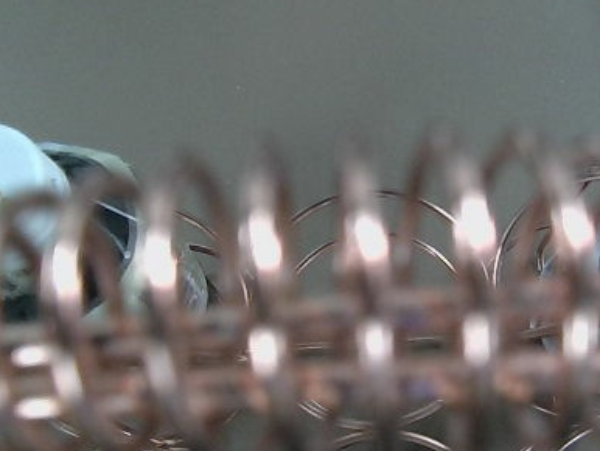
Camera-to-rack at x=372, y=330 range? Reply in plain English. Answer: The camera is 14.4 cm from the rack at x=372, y=330.
Camera-to-surface at x=569, y=307 range? Reply in plain English. Answer: The camera is 14.4 cm from the surface at x=569, y=307.
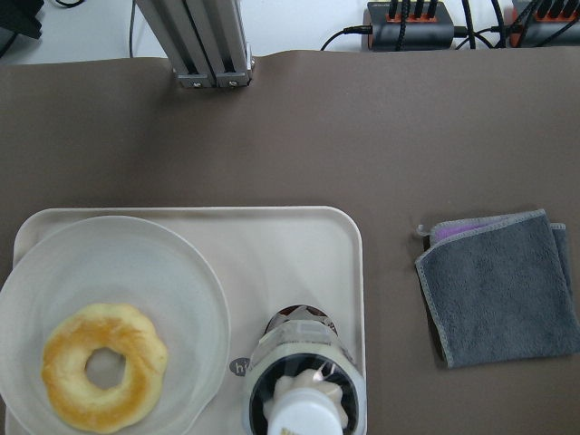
Camera-to-tray at x=299, y=238 range? Reply in plain English. Answer: The camera is 38.2 cm from the tray at x=299, y=238.
Camera-to-grey cloth at x=497, y=283 range? Reply in plain English. Answer: The camera is 37.1 cm from the grey cloth at x=497, y=283.
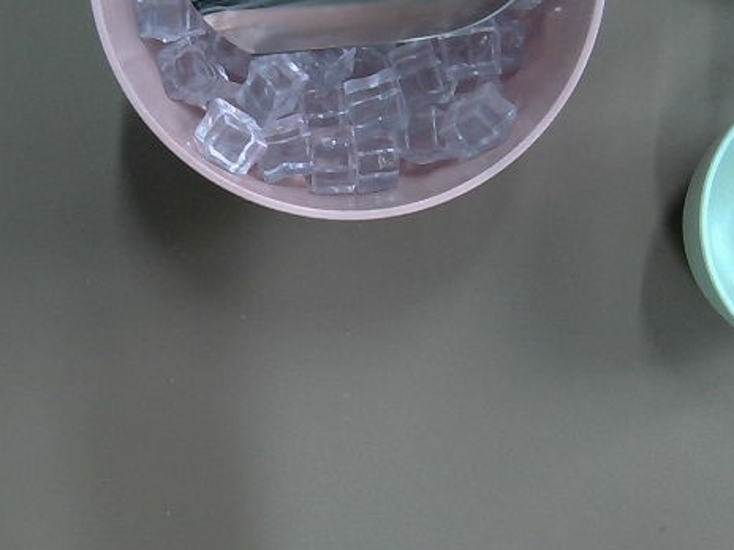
Camera-to-ice bowl at x=347, y=177 range? Reply in plain English. Answer: The camera is 33.0 cm from the ice bowl at x=347, y=177.
Camera-to-surface at x=657, y=343 range? Reply in plain English. Answer: The camera is 39.1 cm from the surface at x=657, y=343.
